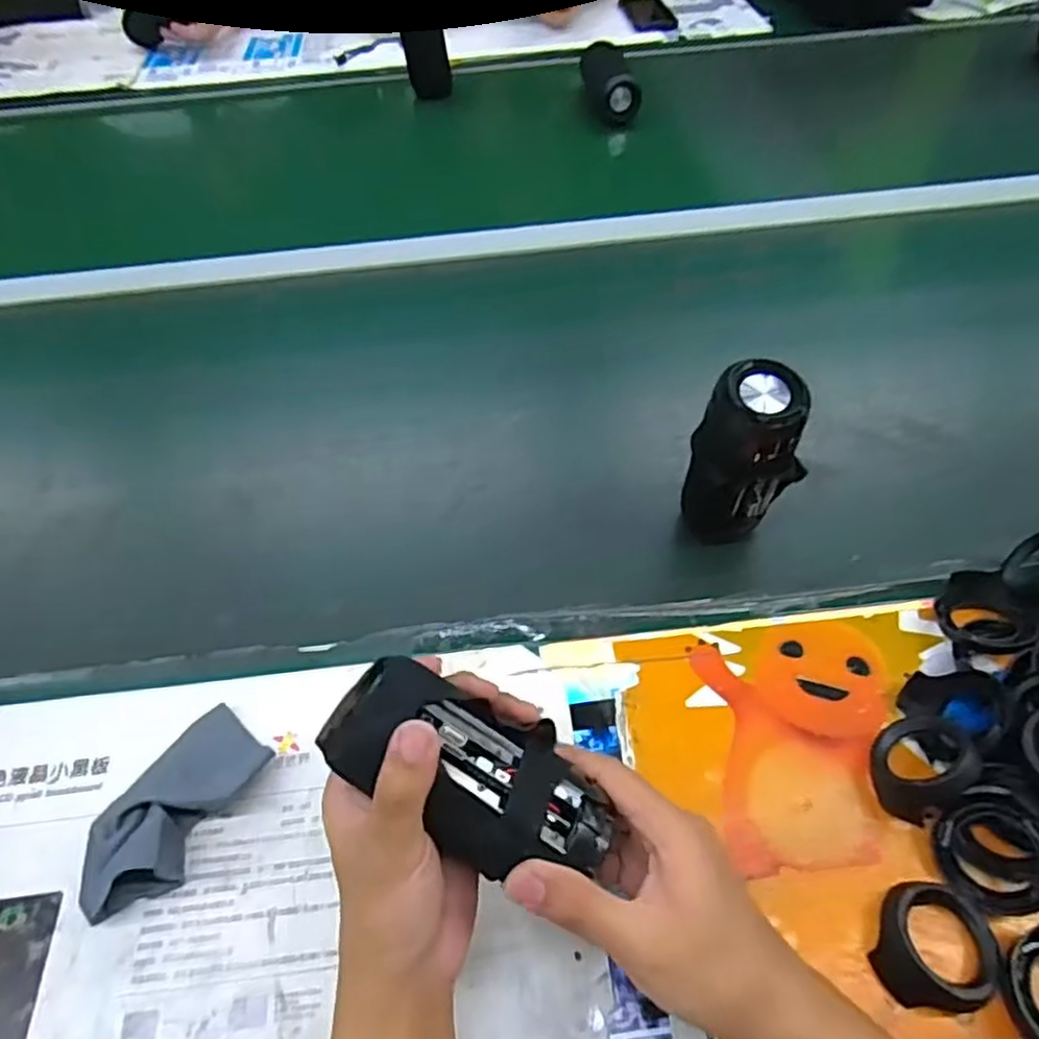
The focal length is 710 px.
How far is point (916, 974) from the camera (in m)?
0.370
